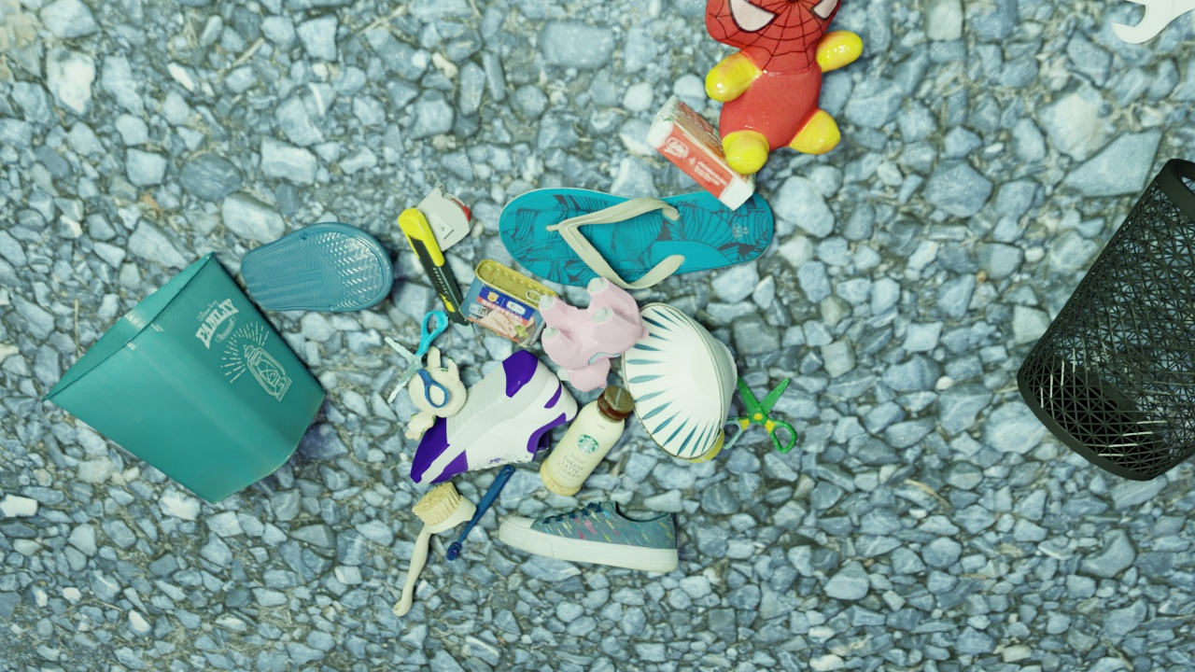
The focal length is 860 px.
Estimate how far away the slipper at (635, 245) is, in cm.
90.9
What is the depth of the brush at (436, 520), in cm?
118.0
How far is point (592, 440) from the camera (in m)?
1.004
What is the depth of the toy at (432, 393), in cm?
102.9
